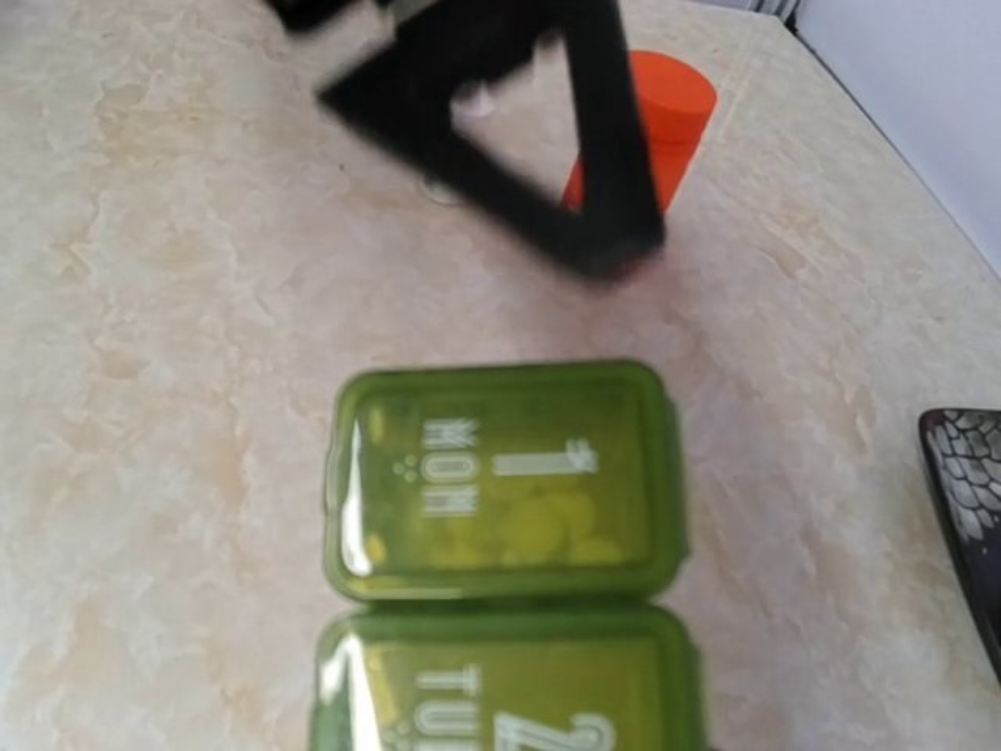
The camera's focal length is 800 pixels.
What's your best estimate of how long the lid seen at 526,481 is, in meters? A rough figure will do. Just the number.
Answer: 0.04
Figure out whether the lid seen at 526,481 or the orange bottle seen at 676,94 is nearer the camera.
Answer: lid
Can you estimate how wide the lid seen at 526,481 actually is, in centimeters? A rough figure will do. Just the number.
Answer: 3
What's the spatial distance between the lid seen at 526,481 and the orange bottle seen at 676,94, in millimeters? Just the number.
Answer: 302
